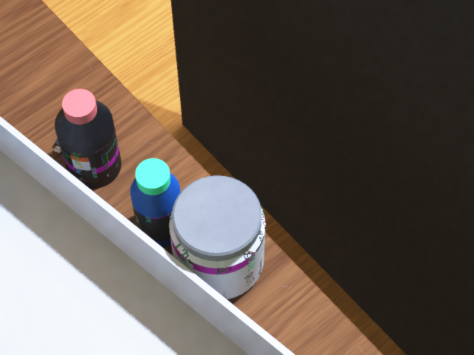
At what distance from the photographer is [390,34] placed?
3.709 ft

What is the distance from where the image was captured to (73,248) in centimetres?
102.8

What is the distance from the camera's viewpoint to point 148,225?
0.99 metres

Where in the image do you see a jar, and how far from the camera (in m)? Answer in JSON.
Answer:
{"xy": [219, 234], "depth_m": 0.928}

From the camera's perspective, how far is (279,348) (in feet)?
2.96

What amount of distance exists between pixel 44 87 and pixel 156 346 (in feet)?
1.01

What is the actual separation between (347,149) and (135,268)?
1.500ft

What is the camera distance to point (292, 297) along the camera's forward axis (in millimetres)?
1006

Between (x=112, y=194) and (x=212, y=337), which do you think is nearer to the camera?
(x=212, y=337)

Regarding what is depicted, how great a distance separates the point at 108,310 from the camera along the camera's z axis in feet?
3.27

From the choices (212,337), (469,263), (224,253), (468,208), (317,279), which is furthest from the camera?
(317,279)

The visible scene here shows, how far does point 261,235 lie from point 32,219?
0.784 feet

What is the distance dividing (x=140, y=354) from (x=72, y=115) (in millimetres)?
224

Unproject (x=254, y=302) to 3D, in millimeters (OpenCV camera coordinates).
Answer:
(16, 116, 1004)

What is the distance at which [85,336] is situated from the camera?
0.99m

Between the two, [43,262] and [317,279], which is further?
[317,279]

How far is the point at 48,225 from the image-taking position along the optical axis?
1.04 metres

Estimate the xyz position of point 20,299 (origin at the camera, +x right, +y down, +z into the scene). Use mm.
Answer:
(-201, 114, 1003)
